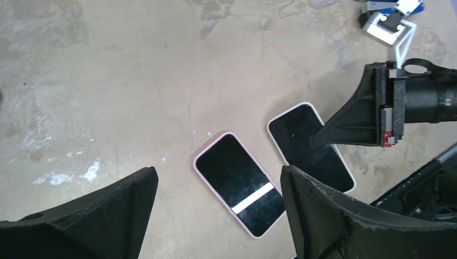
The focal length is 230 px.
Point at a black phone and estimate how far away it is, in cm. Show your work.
Position in the image: (232, 174)
Edges: (209, 145), (273, 224)
Size in the image = √((273 − 209)² + (224 − 145)²) = 102 px
True size ≈ 14.8 cm
Distance from the camera = focal length × true size / size in the image = 230 × 14.8 / 102 = 33.4 cm
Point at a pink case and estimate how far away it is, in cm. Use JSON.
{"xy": [227, 133], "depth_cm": 32.8}
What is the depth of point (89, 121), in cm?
28.7
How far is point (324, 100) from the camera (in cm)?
39.3
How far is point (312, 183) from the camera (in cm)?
10.8
